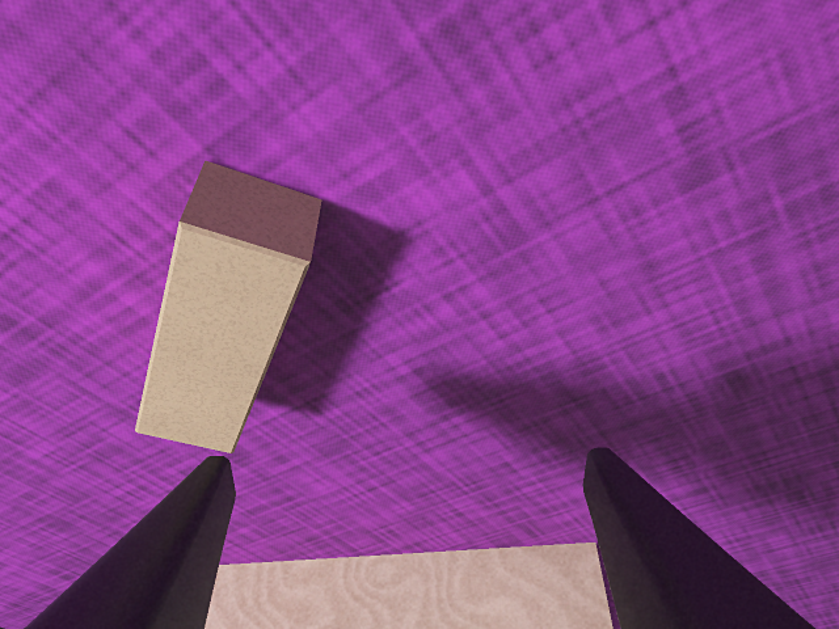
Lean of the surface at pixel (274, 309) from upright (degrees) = 90
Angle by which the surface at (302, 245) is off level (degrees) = 90
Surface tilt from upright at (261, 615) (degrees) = 0
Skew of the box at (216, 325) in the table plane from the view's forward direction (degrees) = 23
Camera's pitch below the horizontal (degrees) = 45
